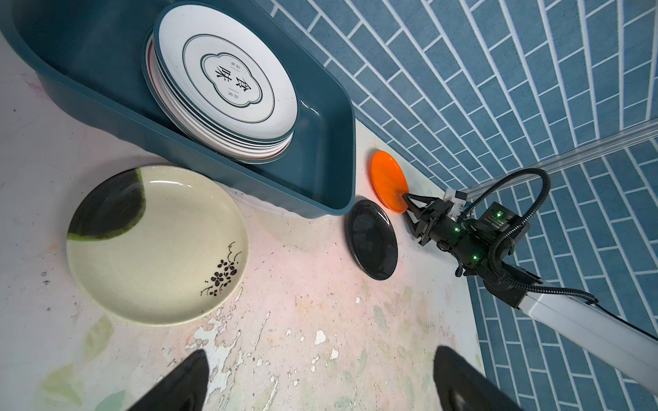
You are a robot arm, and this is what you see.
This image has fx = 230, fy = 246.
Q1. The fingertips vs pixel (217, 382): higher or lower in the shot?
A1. higher

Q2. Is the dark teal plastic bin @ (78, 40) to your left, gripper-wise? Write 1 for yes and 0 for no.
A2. 1

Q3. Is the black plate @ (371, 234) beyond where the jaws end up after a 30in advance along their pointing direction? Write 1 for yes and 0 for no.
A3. 0

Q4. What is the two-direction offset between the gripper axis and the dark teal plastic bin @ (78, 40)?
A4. left by 0.237m; up by 0.139m

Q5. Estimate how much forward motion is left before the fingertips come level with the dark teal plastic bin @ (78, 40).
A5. 0.226m

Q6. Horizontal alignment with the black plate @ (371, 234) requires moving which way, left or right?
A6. right

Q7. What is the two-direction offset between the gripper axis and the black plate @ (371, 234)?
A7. right by 0.108m; down by 0.139m

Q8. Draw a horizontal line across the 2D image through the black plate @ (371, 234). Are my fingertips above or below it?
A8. below

